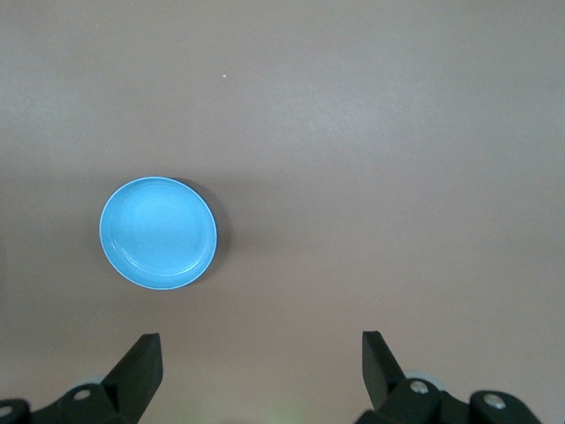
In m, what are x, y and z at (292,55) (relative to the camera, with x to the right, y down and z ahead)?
(0.013, -0.252, 0.542)

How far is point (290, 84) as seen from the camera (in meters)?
0.55

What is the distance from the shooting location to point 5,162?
22.33 inches

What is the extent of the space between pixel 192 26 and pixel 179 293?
0.45 meters

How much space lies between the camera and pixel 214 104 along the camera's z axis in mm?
555

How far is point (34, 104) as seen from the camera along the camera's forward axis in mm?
549

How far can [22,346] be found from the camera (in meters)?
0.64

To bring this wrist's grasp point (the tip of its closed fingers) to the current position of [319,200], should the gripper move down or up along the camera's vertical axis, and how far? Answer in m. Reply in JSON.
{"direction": "up", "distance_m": 0.083}

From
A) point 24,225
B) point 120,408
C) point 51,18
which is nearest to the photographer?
point 120,408

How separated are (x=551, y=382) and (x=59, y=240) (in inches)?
38.14

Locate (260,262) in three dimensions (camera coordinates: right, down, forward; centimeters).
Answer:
(-4.2, 8.8, 61.1)

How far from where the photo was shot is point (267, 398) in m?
0.67

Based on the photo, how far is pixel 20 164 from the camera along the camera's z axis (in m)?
0.57

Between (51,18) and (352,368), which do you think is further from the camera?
(352,368)

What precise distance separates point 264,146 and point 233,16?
205 millimetres

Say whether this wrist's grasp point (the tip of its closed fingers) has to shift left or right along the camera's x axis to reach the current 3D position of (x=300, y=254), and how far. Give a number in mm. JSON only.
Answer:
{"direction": "right", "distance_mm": 39}

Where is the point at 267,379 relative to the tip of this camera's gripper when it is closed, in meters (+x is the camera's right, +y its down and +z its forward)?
(-0.023, 0.262, 0.495)

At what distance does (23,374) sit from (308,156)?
67.7 centimetres

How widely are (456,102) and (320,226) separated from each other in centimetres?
30.5

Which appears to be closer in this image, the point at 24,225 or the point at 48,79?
the point at 48,79

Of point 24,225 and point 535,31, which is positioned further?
point 24,225

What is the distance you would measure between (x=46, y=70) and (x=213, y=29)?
0.28 m

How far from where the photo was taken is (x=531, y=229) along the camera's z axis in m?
0.61

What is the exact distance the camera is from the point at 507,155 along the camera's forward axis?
57.9 centimetres

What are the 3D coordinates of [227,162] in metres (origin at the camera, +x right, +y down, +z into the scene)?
(-0.096, -0.086, 0.574)

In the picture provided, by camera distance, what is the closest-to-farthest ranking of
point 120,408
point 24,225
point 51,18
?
point 120,408, point 51,18, point 24,225

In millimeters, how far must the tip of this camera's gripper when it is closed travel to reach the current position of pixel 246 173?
437
